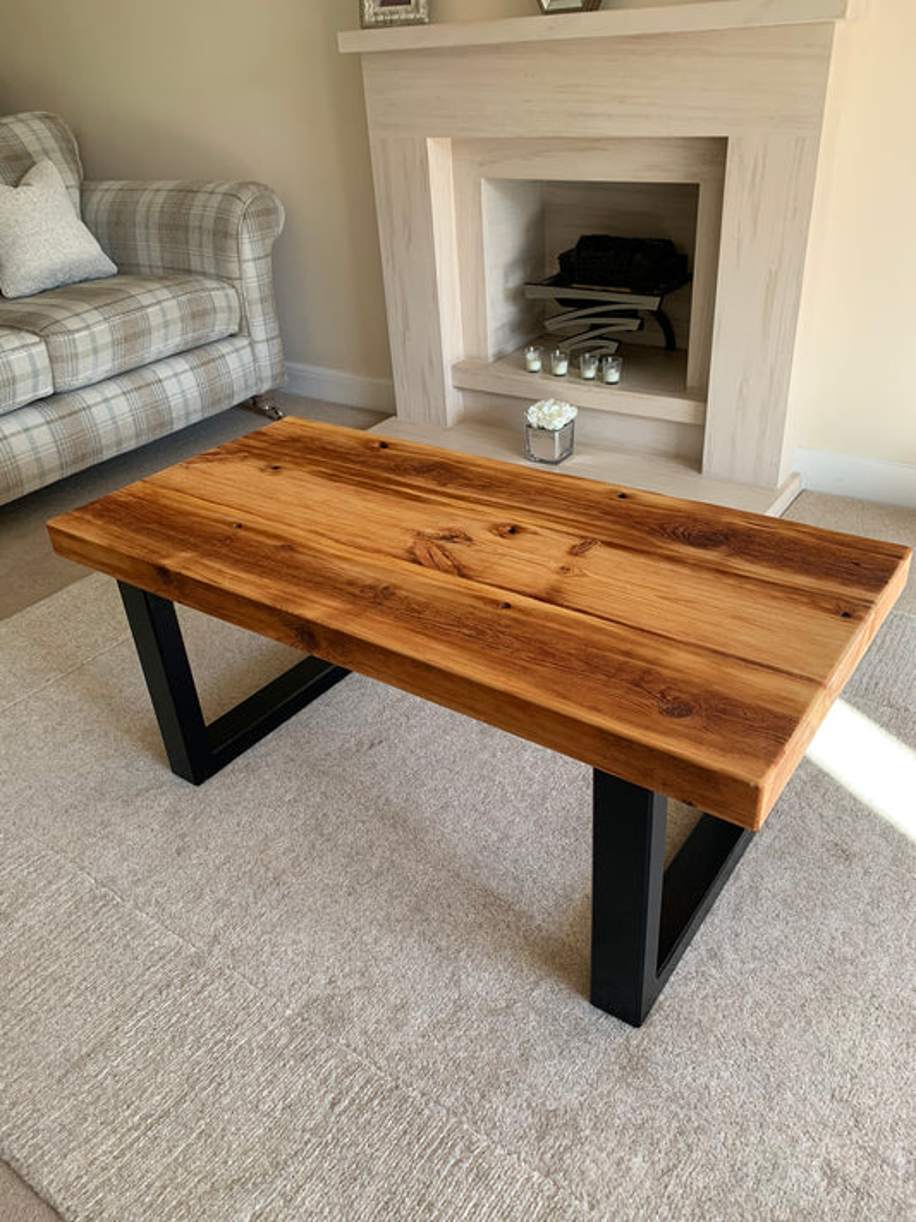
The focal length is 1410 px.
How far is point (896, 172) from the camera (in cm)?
248.9
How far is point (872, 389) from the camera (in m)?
2.684
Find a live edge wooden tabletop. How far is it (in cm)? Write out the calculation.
Pixel: (516, 598)
Opposite edges: (62, 516), (846, 674)
Span in pixels = sqrt((846 - 62)^2 + (674 - 516)^2) = 800 px
Real span: about 103.9 cm
Depth = focal length * real span / span in pixels = 1410 * 103.9 / 800 = 183.1 cm
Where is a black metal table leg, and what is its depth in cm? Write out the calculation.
Pixel: (647, 892)
Opposite edges: (626, 1020), (664, 800)
Span in pixels = sqrt((664 - 626)^2 + (1020 - 800)^2) = 223 px
Real span: about 28.1 cm
Depth = focal length * real span / span in pixels = 1410 * 28.1 / 223 = 177.7 cm
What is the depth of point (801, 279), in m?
2.530
